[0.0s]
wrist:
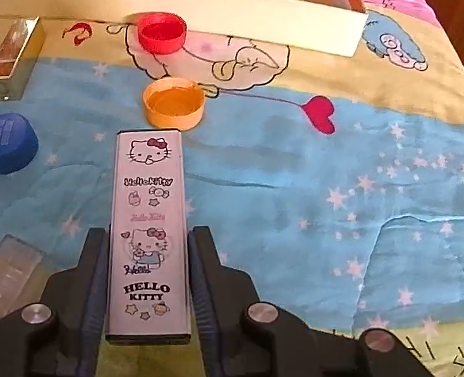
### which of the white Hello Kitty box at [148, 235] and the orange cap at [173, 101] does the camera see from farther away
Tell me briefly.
Farther: the orange cap

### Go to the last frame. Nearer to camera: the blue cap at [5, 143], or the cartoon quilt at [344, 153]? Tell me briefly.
The blue cap is in front.

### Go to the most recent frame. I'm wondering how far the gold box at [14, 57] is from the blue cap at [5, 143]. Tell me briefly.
Roughly 6.1 cm.

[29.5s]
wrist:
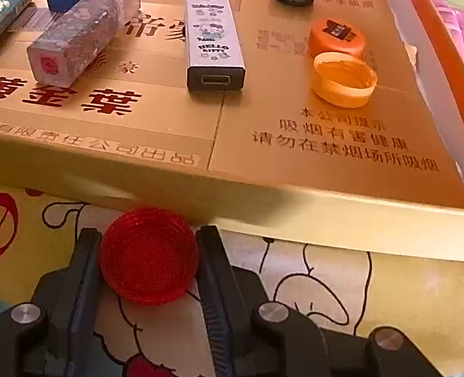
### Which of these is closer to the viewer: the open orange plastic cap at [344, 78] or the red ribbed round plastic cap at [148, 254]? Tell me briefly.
The red ribbed round plastic cap sits closer.

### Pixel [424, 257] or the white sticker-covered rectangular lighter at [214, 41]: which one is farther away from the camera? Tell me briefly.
Probably the white sticker-covered rectangular lighter at [214, 41].

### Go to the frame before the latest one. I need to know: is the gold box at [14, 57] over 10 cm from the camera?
Yes

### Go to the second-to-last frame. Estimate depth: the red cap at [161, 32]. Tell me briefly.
Its depth is about 22.4 cm.

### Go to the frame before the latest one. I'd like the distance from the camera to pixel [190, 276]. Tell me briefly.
Looks like 11.5 cm.

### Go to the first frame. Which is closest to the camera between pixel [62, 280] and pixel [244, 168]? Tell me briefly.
Pixel [62, 280], it seems.

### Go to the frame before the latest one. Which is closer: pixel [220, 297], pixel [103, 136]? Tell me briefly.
pixel [220, 297]

